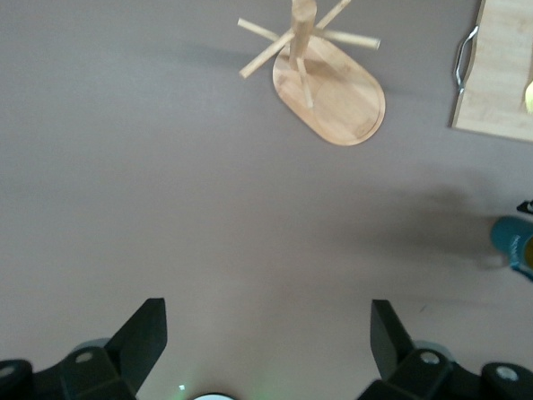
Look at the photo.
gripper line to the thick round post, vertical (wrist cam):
0.22 m up
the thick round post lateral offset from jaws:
0.02 m to the right
